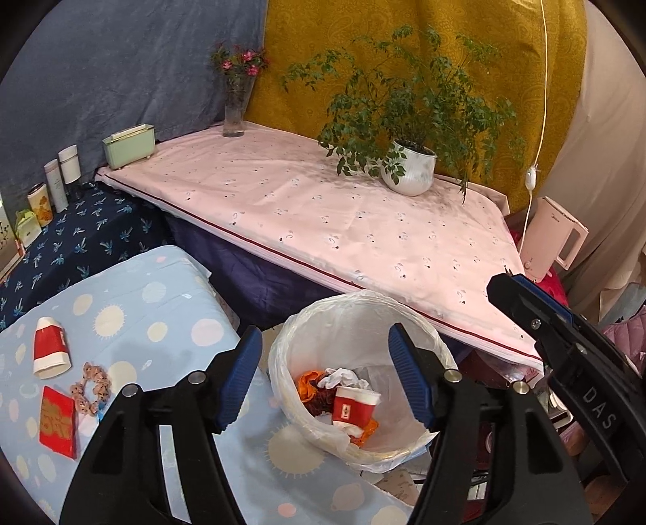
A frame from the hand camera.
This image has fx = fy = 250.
The green box @ <129, 145> is how far from the camera? A rough figure will do. Reply in plain English. It's roughly 57 centimetres from the lens.
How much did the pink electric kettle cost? The photo can't show what the kettle cost, so I can't tell.
Guess how far the spot at pixel <370, 309> is from the lens. A rough figure will do. Reply in plain English. It's 39 centimetres away.
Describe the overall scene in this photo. Two black gripper arms with blue pads reach in over a room with several cloth-covered surfaces and a lined waste bin. A pale pink cloth at the back holds a potted plant and a vase of flowers, while a light blue spotted cloth at the left has a paper cup, a red packet and a beaded or braided loop on it. Gray and mustard-yellow fabric hangs behind everything.
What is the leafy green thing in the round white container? It is a potted plant.
